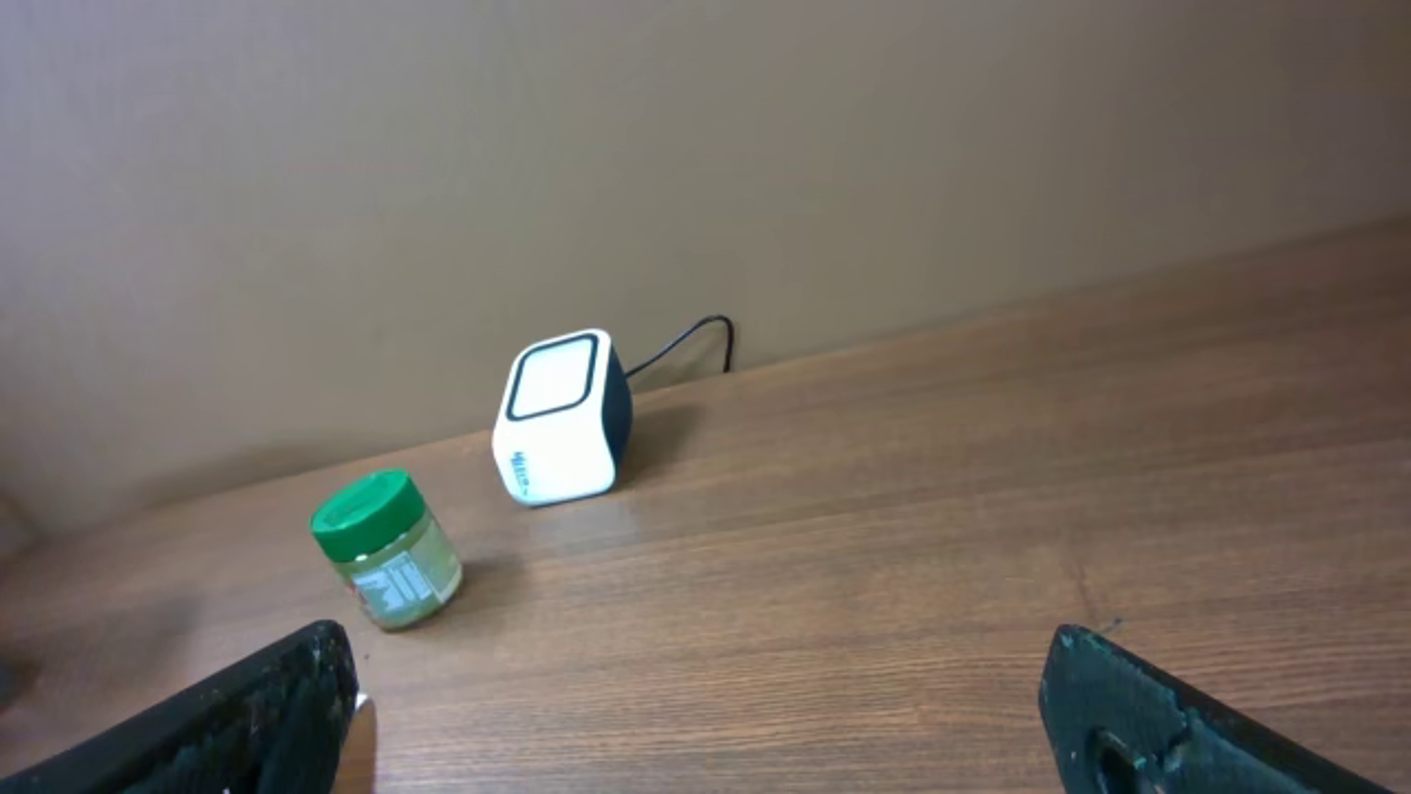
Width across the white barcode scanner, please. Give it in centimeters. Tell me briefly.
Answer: Best guess: 10.7 cm.
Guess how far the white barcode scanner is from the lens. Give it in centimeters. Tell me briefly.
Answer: The camera is 52.3 cm from the white barcode scanner.
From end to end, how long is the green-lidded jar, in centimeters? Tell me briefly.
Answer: I'd say 9.8 cm.
